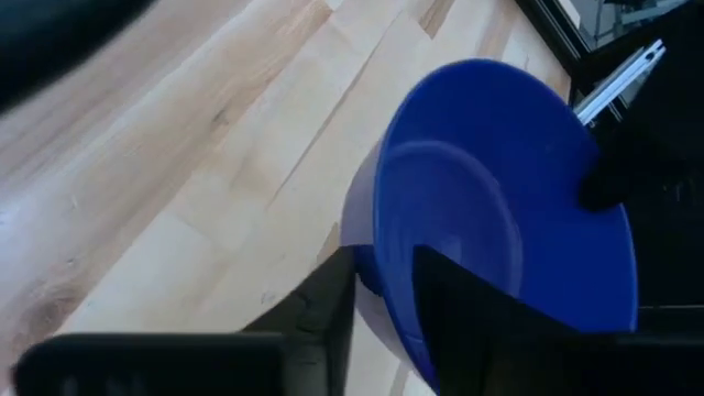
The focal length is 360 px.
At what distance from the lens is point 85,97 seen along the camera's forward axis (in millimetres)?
174

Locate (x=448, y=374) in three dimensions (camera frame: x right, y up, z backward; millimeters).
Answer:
(21, -39, -79)

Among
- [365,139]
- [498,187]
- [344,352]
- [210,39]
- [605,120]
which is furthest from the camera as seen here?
[605,120]

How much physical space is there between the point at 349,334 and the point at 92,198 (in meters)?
0.152

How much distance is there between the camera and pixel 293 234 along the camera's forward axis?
0.222 meters

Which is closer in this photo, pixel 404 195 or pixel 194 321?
pixel 404 195

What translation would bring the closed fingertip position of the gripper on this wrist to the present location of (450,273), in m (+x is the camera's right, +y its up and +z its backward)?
(0.013, 0.002, 0.025)

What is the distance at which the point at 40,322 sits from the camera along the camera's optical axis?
0.482 feet

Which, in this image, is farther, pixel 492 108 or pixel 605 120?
pixel 605 120

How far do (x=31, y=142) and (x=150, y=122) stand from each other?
0.050m

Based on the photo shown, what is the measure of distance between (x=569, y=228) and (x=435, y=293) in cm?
10.6

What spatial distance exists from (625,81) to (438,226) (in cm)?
50.9

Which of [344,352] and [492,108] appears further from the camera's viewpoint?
[492,108]

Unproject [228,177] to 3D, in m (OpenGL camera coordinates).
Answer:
(-0.073, 0.014, -0.207)

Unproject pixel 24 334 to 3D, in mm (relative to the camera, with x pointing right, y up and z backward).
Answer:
(-134, -55, -144)

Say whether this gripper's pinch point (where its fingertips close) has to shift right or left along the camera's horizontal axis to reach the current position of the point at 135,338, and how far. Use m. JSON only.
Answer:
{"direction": "left", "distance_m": 0.032}

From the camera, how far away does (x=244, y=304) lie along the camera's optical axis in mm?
196

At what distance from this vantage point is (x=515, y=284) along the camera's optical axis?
0.158m

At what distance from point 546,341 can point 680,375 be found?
0.51 inches

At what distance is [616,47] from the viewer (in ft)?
1.640

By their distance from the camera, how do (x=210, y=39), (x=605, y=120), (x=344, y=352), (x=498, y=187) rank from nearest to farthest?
1. (x=344, y=352)
2. (x=498, y=187)
3. (x=210, y=39)
4. (x=605, y=120)

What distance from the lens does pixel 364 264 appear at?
9.4cm

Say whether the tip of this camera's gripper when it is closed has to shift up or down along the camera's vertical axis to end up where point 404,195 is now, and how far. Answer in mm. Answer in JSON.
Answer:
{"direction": "up", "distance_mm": 21}

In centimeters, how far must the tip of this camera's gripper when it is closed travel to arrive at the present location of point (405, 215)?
3.5

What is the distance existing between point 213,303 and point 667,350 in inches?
7.42

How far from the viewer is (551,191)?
0.520 ft

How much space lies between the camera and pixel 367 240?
91mm
